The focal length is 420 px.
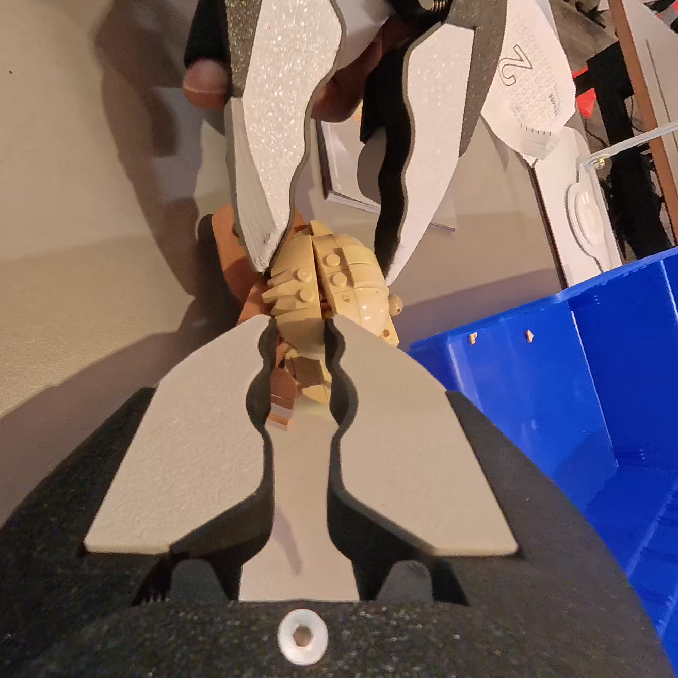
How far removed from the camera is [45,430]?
0.142m

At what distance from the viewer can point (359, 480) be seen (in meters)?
0.074

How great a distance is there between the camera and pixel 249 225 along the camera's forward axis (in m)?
0.142

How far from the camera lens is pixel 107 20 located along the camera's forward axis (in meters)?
0.187

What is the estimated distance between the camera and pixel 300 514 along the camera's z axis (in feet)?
0.666

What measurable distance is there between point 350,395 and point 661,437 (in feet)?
1.441

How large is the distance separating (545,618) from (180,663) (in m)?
0.047

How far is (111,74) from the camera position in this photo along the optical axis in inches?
7.25

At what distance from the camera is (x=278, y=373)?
143 mm

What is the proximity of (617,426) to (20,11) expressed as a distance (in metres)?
0.534

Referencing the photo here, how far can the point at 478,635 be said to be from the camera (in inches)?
2.01

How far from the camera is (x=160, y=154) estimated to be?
19.2 cm

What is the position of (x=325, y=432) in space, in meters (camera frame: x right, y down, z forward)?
(-0.009, 0.051, 0.223)

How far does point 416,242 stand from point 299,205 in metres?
0.100

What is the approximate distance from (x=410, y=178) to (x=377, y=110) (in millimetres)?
31

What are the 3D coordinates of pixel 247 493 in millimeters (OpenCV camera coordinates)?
(-16, 26, 69)

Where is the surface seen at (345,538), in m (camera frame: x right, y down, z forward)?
(0.001, 0.036, 0.074)
